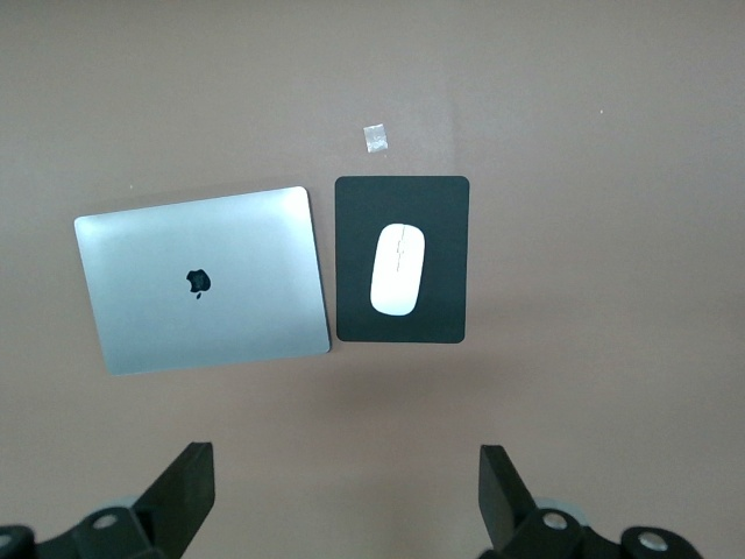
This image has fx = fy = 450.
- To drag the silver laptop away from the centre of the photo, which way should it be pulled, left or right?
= left
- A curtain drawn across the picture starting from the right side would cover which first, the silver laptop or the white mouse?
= the white mouse
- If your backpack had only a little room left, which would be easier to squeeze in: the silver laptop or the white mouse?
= the white mouse
